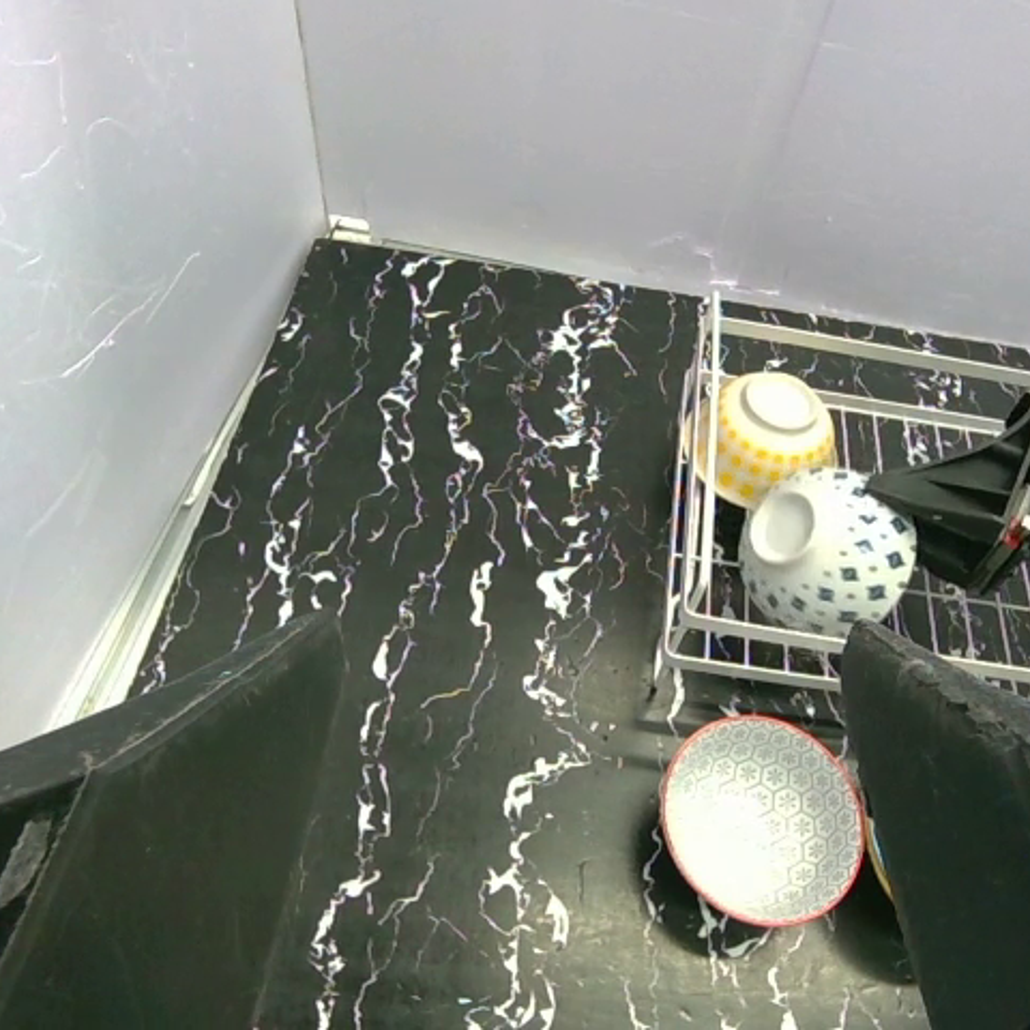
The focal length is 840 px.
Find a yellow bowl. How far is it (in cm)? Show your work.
Location: (775, 430)
Edge pixels: (717, 440), (835, 440)
Apparent span = 835 - 717 = 118 px
Actual span ≈ 8.6 cm
Distance from the camera = focal length × actual span / apparent span = 840 × 8.6 / 118 = 61.2 cm
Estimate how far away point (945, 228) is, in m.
0.756
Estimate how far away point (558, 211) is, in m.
0.777
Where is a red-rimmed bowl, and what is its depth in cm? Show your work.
Location: (760, 803)
Edge pixels: (762, 717), (762, 925)
Apparent span = 925 - 717 = 208 px
Actual span ≈ 11.6 cm
Distance from the camera = focal length × actual span / apparent span = 840 × 11.6 / 208 = 46.8 cm
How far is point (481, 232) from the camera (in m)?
0.802
